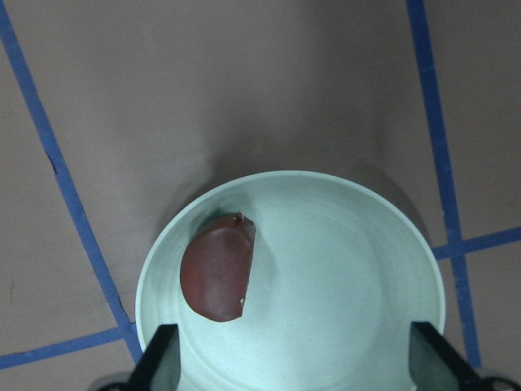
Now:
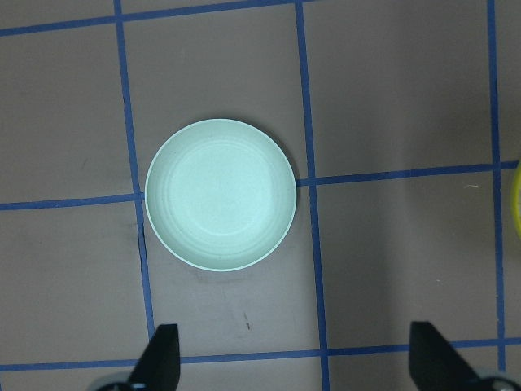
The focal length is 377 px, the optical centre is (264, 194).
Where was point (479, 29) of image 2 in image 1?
out of view
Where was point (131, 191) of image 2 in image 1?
[113, 325]
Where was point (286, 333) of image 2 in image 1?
out of view
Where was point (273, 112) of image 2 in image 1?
[363, 128]
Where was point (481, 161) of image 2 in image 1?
out of view
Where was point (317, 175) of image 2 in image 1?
[463, 237]
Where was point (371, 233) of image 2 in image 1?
out of view
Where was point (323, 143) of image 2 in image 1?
[474, 173]
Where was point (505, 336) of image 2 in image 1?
out of view
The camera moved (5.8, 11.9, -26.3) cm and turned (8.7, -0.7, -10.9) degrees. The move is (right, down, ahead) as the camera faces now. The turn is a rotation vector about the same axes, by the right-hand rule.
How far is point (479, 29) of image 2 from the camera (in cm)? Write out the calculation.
Match in image 1: out of view, so can't triangulate
Depth by eye ≈ 48.6 cm
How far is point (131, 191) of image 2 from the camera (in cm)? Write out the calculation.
Match in image 1: (113, 325)
Lens distortion: small
Corrected for the turn = (113, 325) rotated by (-8.7, 0.7, 10.9) degrees = (80, 359)
Shift in y = 359 - 191 = 168 px
Pixels from centre = 359 - 194 = 165 px
Depth = (focal length × move down - pixels from centre × move ahead) / shift = (377 × 11.9 - 165 × (-26.3)) / 168 = (4486.3 - (-4339.5)) / 168 = 8825.8 / 168 = 52.5 cm
